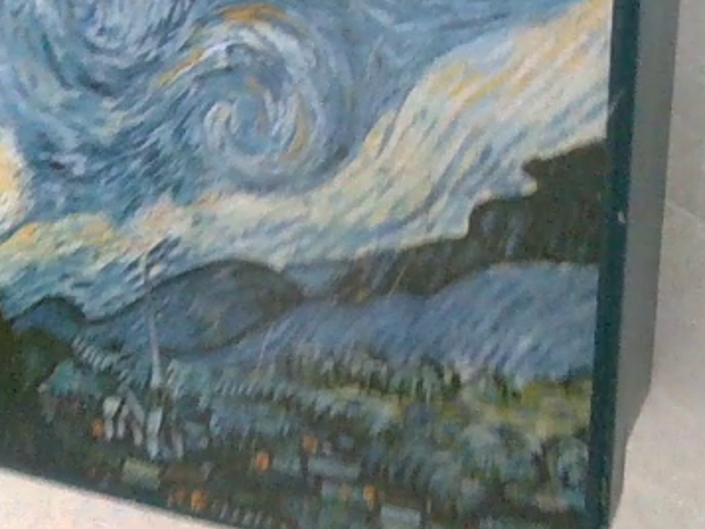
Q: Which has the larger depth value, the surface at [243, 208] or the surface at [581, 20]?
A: I think the surface at [243, 208].
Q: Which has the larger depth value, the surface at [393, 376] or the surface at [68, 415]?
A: I think the surface at [68, 415].
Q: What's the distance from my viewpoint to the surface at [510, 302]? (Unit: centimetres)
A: The surface at [510, 302] sits about 10.1 centimetres away.
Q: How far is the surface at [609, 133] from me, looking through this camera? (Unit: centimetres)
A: Maybe 9.3 centimetres.
